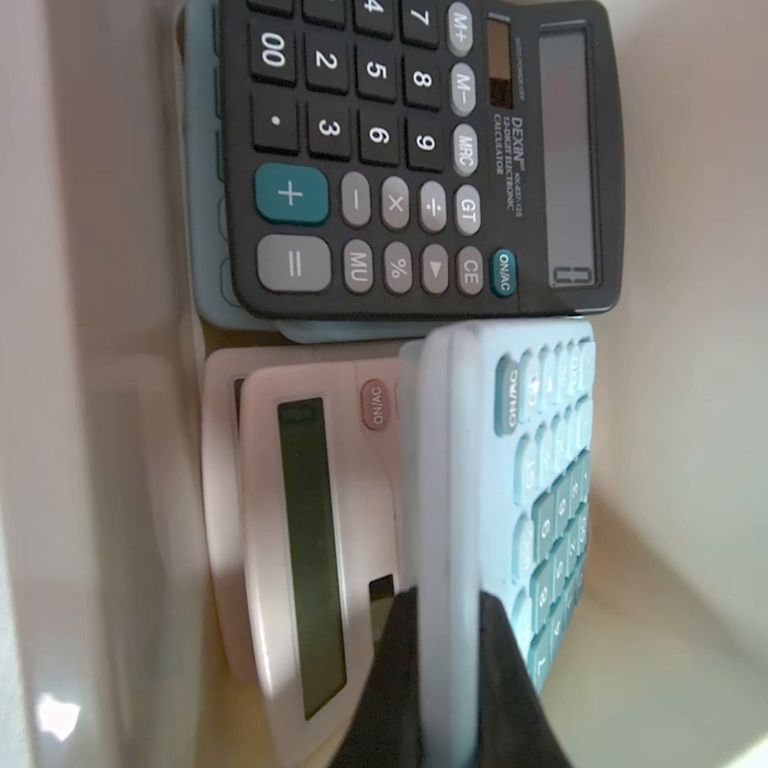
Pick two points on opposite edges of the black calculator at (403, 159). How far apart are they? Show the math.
Actual size ≈ 15.3 cm
Opposite edges: (223, 159), (623, 159)
Size in pixels = 623 − 223 = 400 px
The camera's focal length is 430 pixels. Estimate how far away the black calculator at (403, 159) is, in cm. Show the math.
Depth = focal length × actual size ÷ size in pixels = 430 × 15.3 ÷ 400 = 16.4 cm
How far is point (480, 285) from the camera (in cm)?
16.5
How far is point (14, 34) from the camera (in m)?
0.066
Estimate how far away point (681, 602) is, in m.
0.192
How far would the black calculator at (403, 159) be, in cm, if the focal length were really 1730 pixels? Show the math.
Depth = focal length × actual size ÷ size in pixels = 1730 × 15.3 ÷ 400 = 66.2 cm
